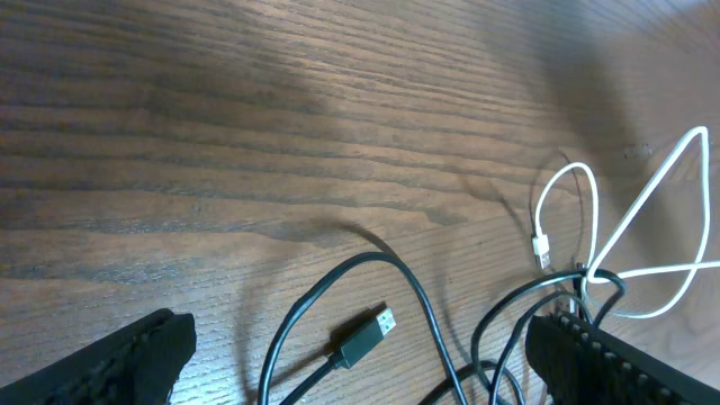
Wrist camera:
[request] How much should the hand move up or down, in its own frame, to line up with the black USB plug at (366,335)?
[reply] 7.5 centimetres down
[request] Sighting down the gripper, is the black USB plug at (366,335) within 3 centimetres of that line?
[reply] no
